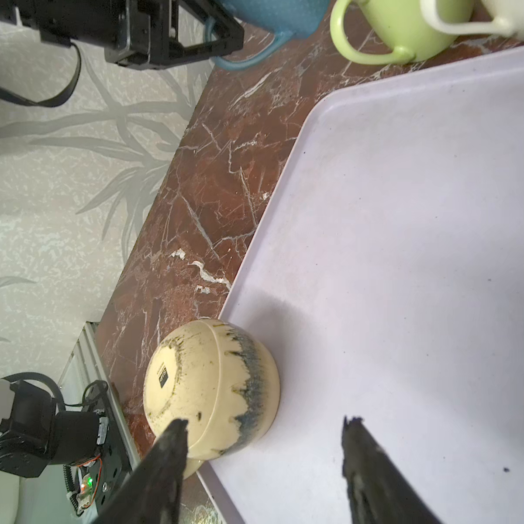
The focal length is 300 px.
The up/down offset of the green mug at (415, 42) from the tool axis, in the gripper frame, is 13.1 centimetres up.
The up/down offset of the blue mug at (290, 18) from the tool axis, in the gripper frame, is 14.8 centimetres up.
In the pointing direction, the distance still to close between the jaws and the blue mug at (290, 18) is 24.5 centimetres.
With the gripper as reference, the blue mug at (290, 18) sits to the right.
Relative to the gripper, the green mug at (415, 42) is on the right.
